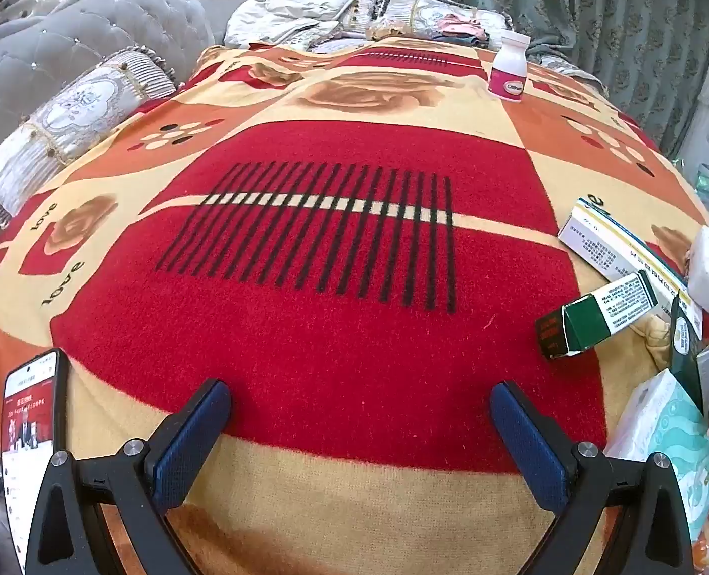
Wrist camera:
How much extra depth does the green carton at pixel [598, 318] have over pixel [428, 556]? About 1.1 inches.
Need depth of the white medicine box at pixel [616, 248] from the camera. About 5.1 inches.
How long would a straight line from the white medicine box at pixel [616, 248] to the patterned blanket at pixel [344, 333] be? About 6.2 inches.
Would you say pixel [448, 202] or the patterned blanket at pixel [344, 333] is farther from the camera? Pixel [448, 202].
